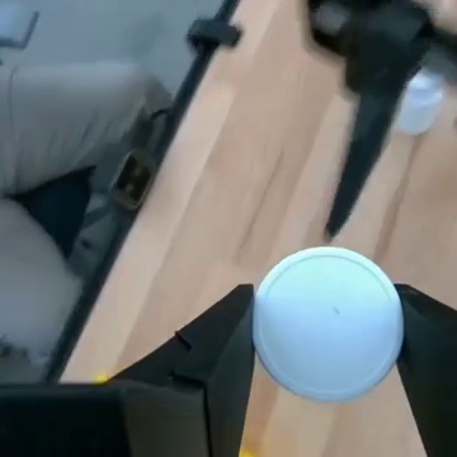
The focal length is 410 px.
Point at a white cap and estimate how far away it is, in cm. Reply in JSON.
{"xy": [328, 312], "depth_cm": 9.2}
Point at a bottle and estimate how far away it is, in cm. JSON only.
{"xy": [422, 100], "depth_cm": 32.7}
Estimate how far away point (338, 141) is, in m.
0.38
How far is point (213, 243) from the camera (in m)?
0.37
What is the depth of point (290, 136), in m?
0.39
